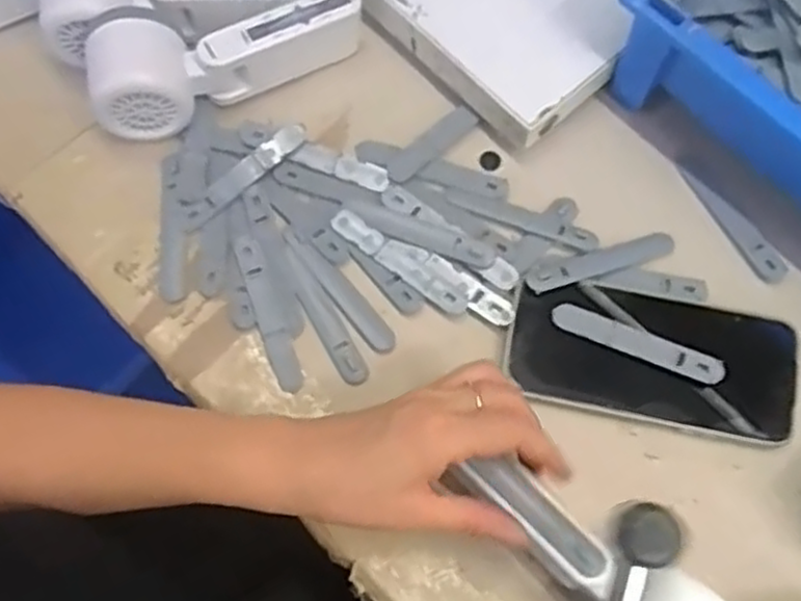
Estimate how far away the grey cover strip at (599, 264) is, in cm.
44.0
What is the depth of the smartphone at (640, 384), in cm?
42.8
